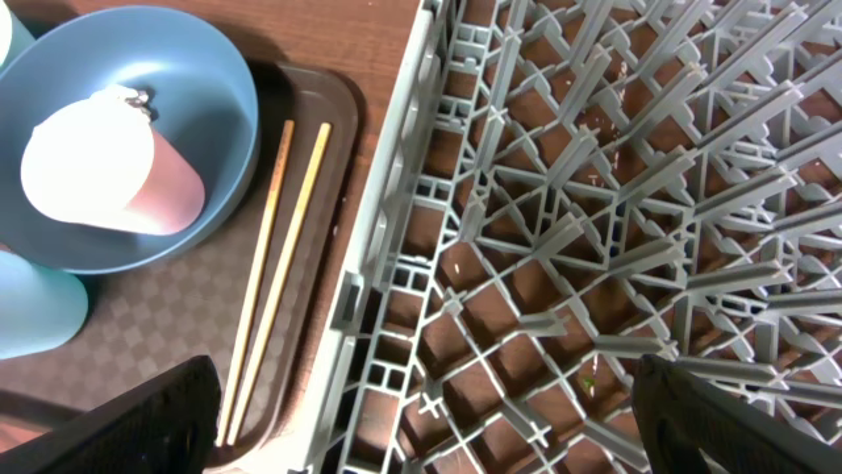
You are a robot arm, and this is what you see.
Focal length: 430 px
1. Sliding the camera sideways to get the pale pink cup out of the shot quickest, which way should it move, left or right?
right
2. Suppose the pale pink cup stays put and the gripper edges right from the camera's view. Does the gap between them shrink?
no
